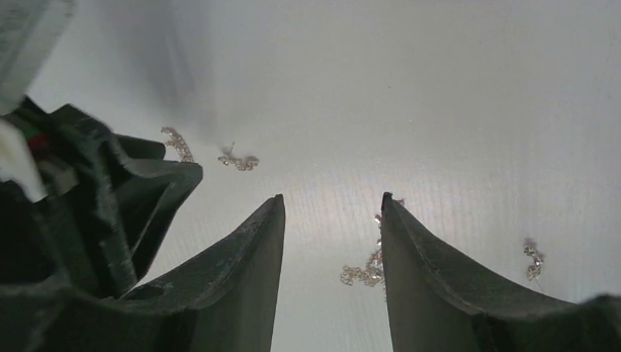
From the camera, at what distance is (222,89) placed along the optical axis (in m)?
0.27

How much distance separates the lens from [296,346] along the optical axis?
0.34m

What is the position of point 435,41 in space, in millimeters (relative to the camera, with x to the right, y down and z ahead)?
(65, -69, 219)

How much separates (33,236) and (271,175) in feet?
0.47

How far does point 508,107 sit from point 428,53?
1.99 inches

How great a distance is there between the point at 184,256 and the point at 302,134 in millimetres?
147

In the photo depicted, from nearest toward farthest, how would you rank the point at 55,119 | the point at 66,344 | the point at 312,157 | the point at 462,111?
1. the point at 66,344
2. the point at 55,119
3. the point at 462,111
4. the point at 312,157

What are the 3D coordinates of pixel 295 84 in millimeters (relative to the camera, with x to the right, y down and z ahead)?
(-8, -54, 254)

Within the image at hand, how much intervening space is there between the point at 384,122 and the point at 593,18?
0.371 ft

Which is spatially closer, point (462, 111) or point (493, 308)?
point (493, 308)

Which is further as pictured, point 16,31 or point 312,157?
point 312,157

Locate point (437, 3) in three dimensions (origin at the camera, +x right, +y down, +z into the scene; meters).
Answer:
(0.064, -0.087, 0.211)

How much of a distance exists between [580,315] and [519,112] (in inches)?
8.21

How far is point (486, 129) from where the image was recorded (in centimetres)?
22.8

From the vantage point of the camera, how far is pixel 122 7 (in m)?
0.27

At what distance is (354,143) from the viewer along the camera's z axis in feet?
0.84

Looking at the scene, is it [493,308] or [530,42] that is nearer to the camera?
[493,308]

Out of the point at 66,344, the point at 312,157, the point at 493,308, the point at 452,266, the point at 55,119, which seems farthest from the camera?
the point at 312,157

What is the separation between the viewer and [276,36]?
9.70 inches

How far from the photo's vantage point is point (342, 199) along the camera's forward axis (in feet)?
0.90

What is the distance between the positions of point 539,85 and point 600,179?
0.06 metres

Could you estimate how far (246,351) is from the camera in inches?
3.32

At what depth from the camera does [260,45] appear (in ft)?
0.83
